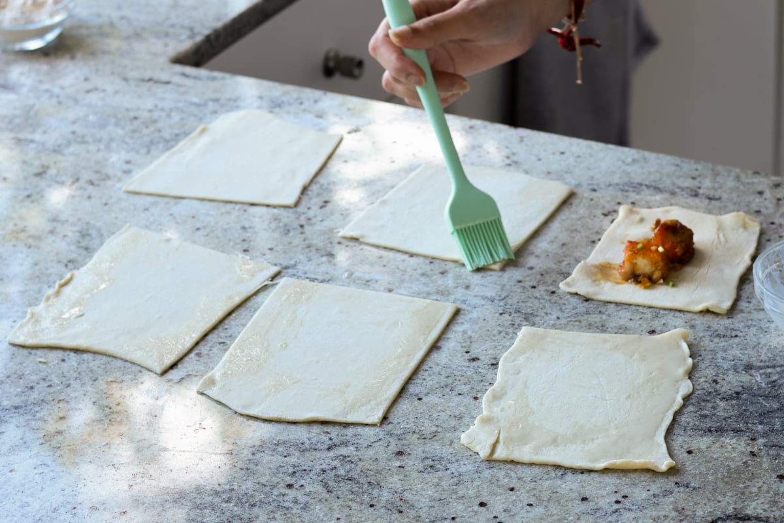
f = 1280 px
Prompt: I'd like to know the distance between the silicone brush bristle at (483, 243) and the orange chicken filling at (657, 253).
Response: 10.4 centimeters.

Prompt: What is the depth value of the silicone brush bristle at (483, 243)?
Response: 77.8 centimeters.

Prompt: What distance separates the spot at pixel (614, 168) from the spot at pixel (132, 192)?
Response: 32.4 centimeters.

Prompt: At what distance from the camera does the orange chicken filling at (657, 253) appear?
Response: 74.9 centimeters.

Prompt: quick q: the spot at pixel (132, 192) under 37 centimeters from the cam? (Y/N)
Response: N.

